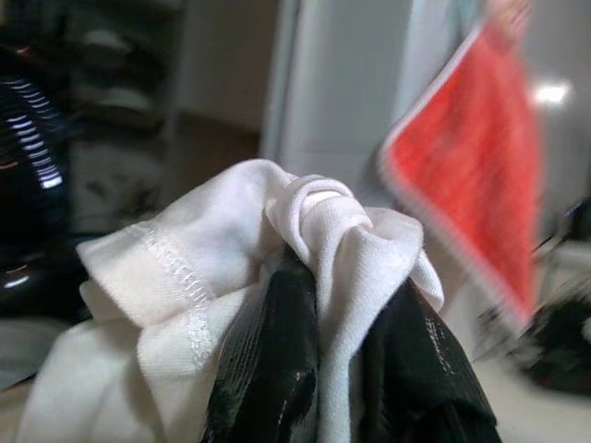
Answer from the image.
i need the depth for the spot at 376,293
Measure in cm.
About 6.3 cm.
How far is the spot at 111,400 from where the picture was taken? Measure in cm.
About 9.9 cm.
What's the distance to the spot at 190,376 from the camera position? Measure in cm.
About 7.9 cm.
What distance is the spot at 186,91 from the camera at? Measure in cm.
About 82.6 cm.
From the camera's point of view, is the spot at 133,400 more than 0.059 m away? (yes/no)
Yes.
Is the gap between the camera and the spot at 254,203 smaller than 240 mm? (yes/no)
Yes.
